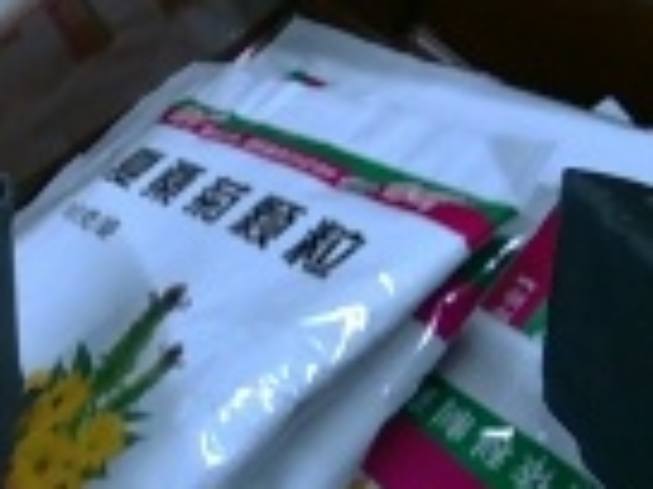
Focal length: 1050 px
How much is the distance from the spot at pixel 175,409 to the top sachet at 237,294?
Around 1.5 cm, point to point.
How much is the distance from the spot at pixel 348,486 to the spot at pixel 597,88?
Around 7.2 cm, point to point.
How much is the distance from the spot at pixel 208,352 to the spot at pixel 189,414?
Around 0.7 cm, point to point.
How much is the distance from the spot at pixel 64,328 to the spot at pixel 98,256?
Around 1.0 cm, point to point.
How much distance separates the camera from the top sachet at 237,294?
Roughly 10.8 cm from the viewpoint.
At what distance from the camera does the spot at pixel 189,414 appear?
Its depth is about 9.9 cm.
